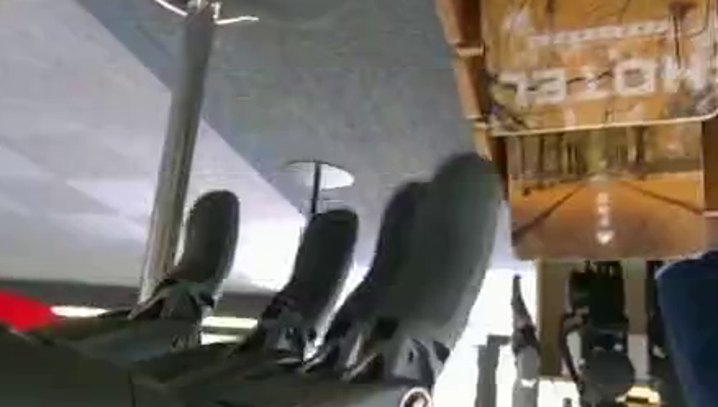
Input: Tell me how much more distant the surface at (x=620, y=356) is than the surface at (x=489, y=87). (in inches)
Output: 59.1
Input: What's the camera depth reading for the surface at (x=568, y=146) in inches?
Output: 8.3
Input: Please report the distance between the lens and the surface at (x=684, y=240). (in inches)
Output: 7.8
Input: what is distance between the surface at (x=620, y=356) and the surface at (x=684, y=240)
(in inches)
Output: 63.7
